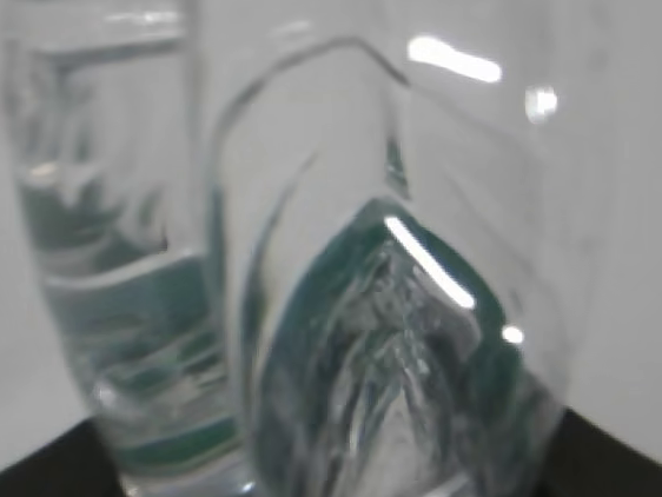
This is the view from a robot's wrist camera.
**If I drew a straight line from the surface at (x=7, y=345) to the surface at (x=624, y=458), how long would it be? I need it in inches.**
10.1 inches

**Please compute the straight-line distance between the surface at (x=107, y=435) and the surface at (x=67, y=457). I need it in inches.**
0.3 inches

**How far is the surface at (x=84, y=437) located from the surface at (x=557, y=472)? I need it in inches.**
2.3 inches

